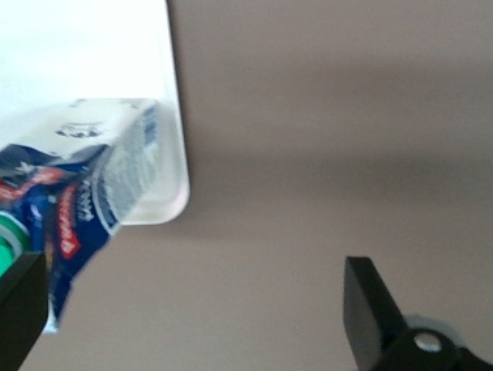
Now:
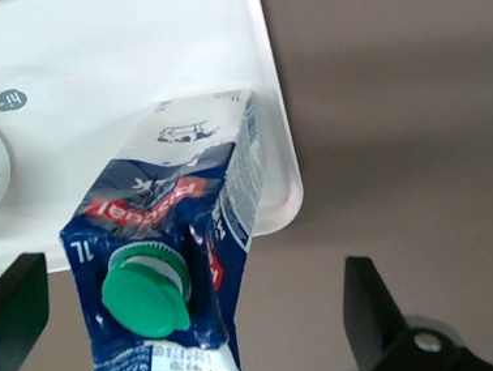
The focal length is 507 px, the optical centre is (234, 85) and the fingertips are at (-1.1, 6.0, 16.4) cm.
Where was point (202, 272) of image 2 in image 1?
[38, 241]
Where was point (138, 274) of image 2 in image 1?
out of view
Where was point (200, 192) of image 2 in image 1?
[52, 181]
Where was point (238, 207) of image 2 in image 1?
[114, 197]
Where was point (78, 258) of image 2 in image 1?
out of view
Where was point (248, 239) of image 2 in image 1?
[116, 224]
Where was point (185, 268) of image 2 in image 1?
[26, 236]
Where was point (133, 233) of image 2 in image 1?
out of view
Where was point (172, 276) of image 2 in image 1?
[12, 240]
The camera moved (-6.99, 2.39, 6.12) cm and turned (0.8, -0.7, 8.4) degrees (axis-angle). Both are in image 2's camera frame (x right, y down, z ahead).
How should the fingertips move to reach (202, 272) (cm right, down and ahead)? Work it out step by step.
Match in image 1: (38, 241)
Lens distortion: small
With the camera's turn undone = (38, 241) rotated by (-0.8, 0.7, -8.4) degrees = (70, 275)
Parallax in x = 70 - 202 = -132 px
Pixels from centre = 70 - 234 = -164 px
Depth = (focal length · move right - pixels from centre · move ahead) / parallax = (507 · (-6.99) - (-164) · 6.12) / (-132) = (-3543.93 - (-1003.68)) / (-132) = -2540.25 / (-132) = 19.2 cm
Right of the camera = (x - centre x) · depth / focal length = (202 - 234) · 19.2 / 507 = -1.2 cm
Down from the camera = (y - centre y) · depth / focal length = (272 - 85) · 19.2 / 507 = 7.1 cm
Offset = (right, down, depth) - fingertips = (-1.2, 7.1, 19.2) - (-1.1, 6.0, 16.4) = (-0.1, 1.1, 2.8) cm
Is that point where the fingertips would close? no
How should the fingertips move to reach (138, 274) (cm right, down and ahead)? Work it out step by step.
Match in image 1: out of view, so can't triangulate
Depth by eye ≈ 17.6 cm
Right of the camera = (x - centre x) · depth / focal length = (138 - 234) · 17.6 / 507 = -3.3 cm
Down from the camera = (y - centre y) · depth / focal length = (274 - 85) · 17.6 / 507 = 6.6 cm
Offset = (right, down, depth) - fingertips = (-3.3, 6.6, 17.6) - (-1.1, 6.0, 16.4) = (-2.2, 0.6, 1.2) cm
Is that point where the fingertips would close? maybe
